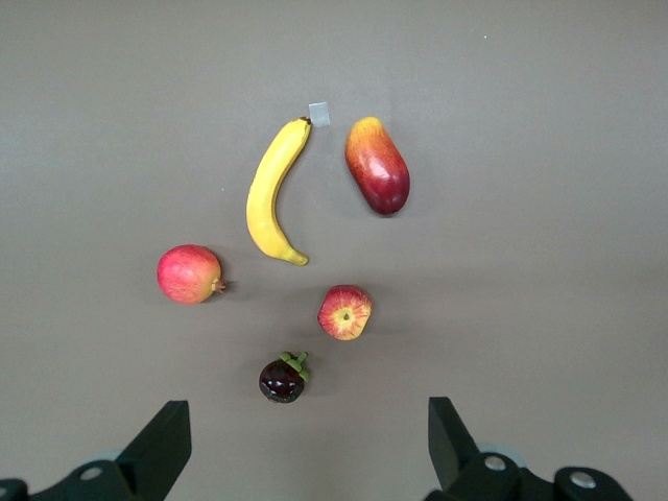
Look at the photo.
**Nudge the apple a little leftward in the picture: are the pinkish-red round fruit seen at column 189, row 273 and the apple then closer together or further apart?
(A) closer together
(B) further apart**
A

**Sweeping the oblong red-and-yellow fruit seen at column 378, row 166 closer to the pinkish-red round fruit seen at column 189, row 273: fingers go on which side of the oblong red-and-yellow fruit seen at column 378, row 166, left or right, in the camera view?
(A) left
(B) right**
B

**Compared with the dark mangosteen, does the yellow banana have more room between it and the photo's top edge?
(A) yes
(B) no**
B

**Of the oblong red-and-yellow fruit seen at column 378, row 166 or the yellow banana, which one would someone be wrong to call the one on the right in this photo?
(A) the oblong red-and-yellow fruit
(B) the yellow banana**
B

